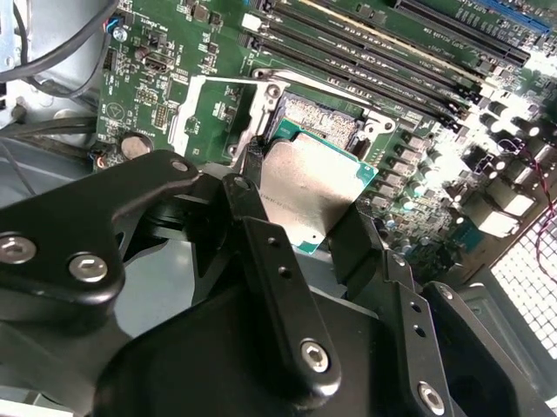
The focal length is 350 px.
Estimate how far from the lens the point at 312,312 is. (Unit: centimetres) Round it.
Approx. 7 cm.
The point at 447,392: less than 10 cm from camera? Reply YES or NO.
YES.
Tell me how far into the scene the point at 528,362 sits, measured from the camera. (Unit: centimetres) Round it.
Approx. 21 cm.
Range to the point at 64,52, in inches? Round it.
Approx. 7 in.
